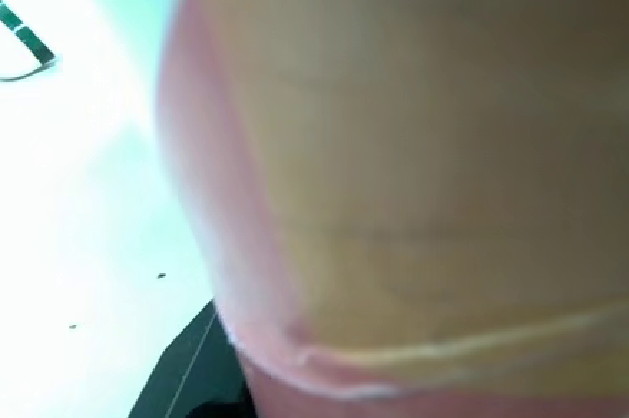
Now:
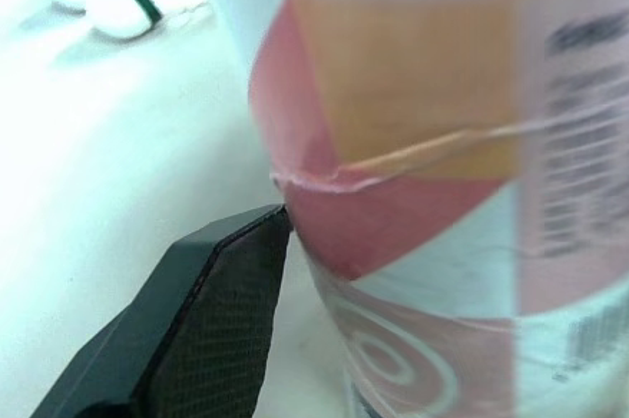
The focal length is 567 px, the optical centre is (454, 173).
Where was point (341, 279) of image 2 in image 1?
on the gripper
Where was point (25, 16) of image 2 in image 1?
out of view
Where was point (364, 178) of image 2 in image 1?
moved
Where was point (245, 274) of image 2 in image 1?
on the gripper
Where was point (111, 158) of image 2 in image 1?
out of view
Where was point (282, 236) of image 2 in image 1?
on the gripper
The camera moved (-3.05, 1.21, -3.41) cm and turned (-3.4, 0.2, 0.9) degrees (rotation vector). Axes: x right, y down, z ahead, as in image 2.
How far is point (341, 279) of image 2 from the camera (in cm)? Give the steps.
In image 1: it moves with the camera, so can't triangulate
Depth ~ 7.3 cm
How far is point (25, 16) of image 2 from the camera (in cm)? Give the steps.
In image 1: out of view, so can't triangulate
Depth ~ 28.5 cm
